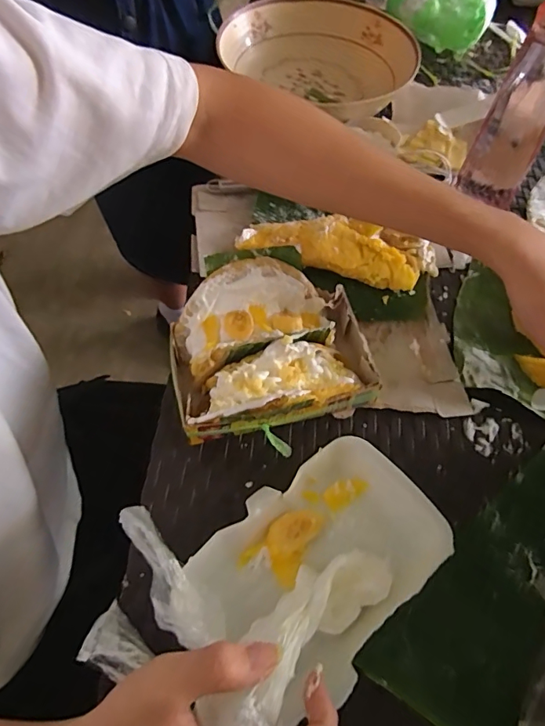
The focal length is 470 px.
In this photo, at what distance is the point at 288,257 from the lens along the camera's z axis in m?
0.395

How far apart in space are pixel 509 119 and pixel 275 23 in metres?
0.344

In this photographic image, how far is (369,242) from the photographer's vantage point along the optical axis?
463 mm

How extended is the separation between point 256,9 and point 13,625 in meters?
0.760

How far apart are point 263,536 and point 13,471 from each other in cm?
20.0

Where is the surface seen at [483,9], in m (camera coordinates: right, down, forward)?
(0.306, -0.514, 0.666)

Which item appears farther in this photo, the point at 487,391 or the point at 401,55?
the point at 401,55

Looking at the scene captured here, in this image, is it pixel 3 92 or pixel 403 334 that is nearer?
pixel 3 92

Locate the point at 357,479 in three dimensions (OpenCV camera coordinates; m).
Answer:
(0.066, 0.089, 0.362)

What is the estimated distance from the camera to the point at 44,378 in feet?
1.436

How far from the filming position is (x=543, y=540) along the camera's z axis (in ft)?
1.146

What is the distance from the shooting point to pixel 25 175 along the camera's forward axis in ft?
0.934

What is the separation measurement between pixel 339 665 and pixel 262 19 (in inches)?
28.83

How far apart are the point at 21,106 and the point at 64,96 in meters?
0.024

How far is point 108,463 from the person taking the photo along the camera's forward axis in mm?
574

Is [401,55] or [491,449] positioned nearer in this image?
[491,449]

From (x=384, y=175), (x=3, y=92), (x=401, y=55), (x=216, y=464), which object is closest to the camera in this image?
(x=3, y=92)

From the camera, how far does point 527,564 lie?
34.2 centimetres

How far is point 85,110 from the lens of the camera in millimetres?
277

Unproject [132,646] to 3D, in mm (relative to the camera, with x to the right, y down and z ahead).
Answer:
(-87, 176, 294)

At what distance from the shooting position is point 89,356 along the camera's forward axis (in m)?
1.234

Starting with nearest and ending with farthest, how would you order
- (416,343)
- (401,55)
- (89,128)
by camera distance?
1. (89,128)
2. (416,343)
3. (401,55)

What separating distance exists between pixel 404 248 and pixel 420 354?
0.117 m
